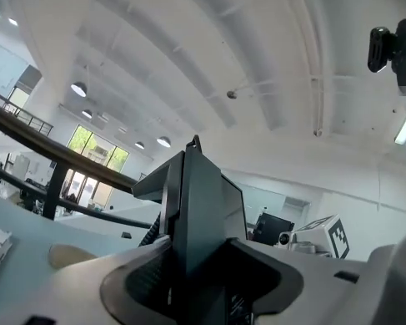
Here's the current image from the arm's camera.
<question>What's the depth of the spot at pixel (135,93) in this frame?</question>
<answer>approx. 4.13 meters</answer>
<question>Please estimate how far the spot at pixel (218,98) lies from the spot at pixel (306,184).</question>
<answer>approx. 3.24 meters</answer>
<question>What's the distance from my viewpoint to the spot at pixel (269,132)?</question>
<answer>approx. 3.51 meters</answer>
